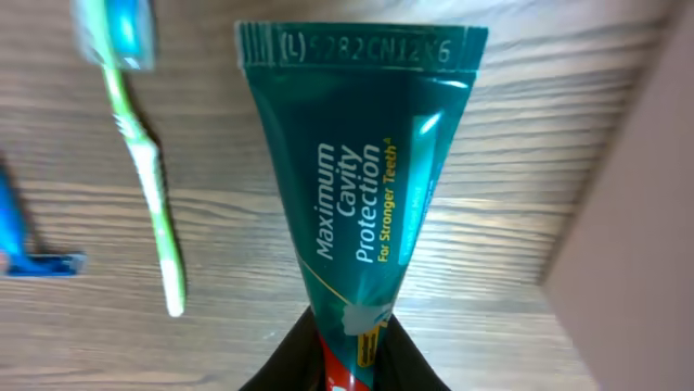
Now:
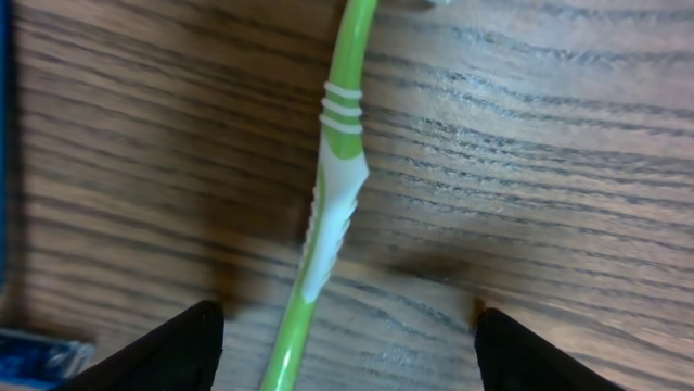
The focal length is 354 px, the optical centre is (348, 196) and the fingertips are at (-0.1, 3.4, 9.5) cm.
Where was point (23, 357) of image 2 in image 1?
[51, 264]
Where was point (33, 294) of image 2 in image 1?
[43, 235]
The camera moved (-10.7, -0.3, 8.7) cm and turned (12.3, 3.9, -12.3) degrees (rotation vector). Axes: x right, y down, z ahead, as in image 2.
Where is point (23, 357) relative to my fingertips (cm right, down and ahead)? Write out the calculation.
Match in image 1: (51, 264)
Lens distortion: small
Without the rotation = (51, 264) rotated by (-12.3, -3.9, 12.3) degrees = (-26, 277)
Disparity in y = 277 − 357 = -80 px
Pixels from centre = 277 − 196 = 81 px
Depth = (focal length × move down − pixels from centre × move ahead) ÷ disparity = (354 × (-0.3) − 81 × 8.7) ÷ (-80) = (-106.2 − 704.7) ÷ (-80) = -810.9 ÷ (-80) = 10.1 cm
Right of the camera = (x − centre x) × depth ÷ focal length = (23 − 348) × 10.1 ÷ 354 = -9.3 cm
Down from the camera = (y − centre y) × depth ÷ focal length = (357 − 196) × 10.1 ÷ 354 = 4.6 cm
From the fingertips = (right, down, depth) − fingertips = (-9.3, 4.6, 10.1) − (-0.1, 3.4, 9.5) = (-9.2, 1.2, 0.6) cm
Between the fingers? no
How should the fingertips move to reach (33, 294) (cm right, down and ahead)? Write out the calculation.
Match in image 1: (43, 235)
Lens distortion: small
Without the rotation = (43, 235) rotated by (-12.3, -3.9, 12.3) degrees = (-21, 243)
Disparity in x = -21 − 33 = -54 px
Pixels from centre = -21 − 348 = -369 px
Depth = (focal length × move right − pixels from centre × move ahead) ÷ disparity = (354 × (-10.7) − (-369) × 8.7) ÷ (-54) = (-3787.8 − (-3210.3)) ÷ (-54) = -577.5 ÷ (-54) = 10.7 cm
Right of the camera ≈ -9.7 cm
Down from the camera ≈ 3.0 cm
From the fingertips = (right, down, depth) − fingertips = (-9.7, 3.0, 10.7) − (-0.1, 3.4, 9.5) = (-9.6, -0.4, 1.2) cm
Between the fingers? no
